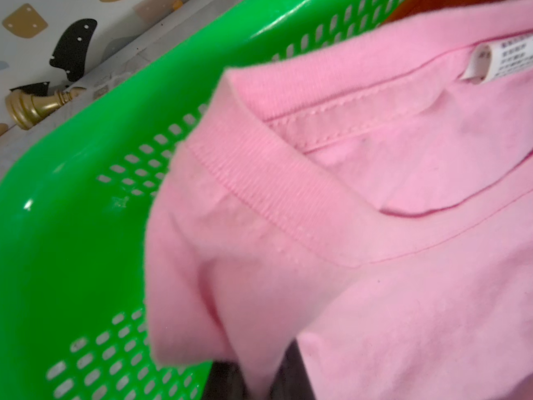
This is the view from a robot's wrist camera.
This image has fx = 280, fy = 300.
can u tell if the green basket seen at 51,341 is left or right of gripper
Left, as far as I can tell.

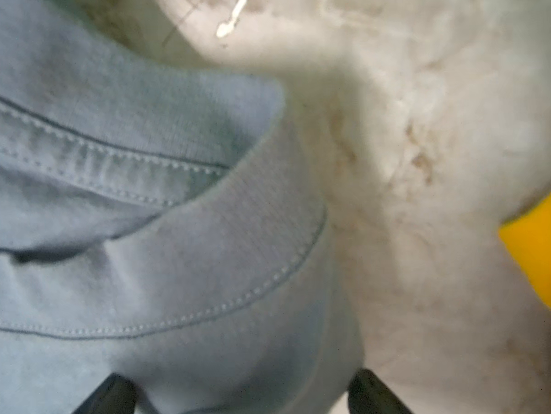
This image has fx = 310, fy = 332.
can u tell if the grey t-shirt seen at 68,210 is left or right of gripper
Left, as far as I can tell.

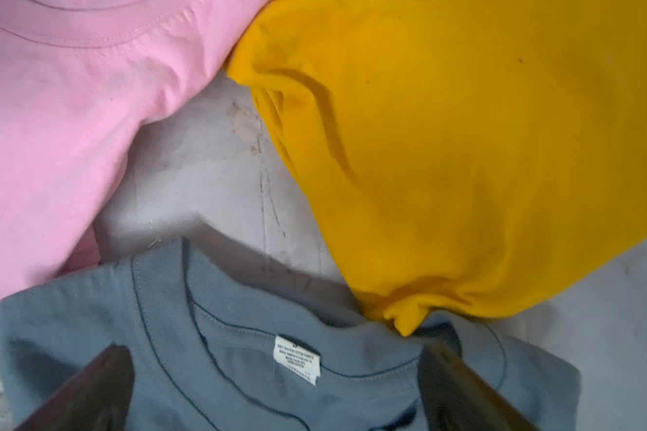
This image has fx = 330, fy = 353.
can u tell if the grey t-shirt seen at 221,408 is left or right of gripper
Left, as far as I can tell.

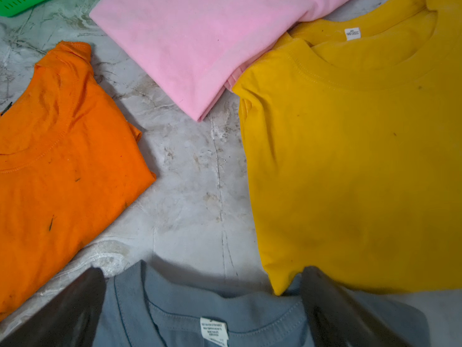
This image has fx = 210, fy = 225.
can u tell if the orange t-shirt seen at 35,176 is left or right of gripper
Left, as far as I can tell.

